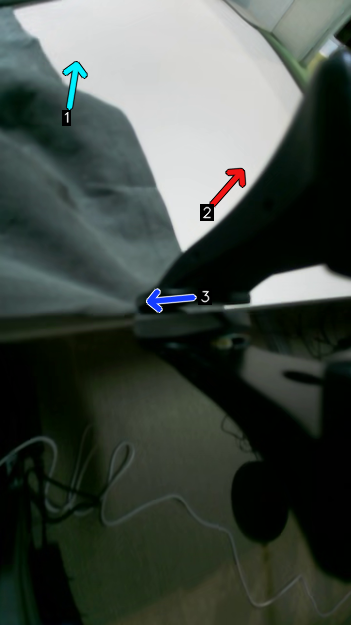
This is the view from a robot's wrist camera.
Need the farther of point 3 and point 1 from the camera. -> point 1
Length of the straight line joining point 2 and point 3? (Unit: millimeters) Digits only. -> 188
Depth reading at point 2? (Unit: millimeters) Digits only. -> 230
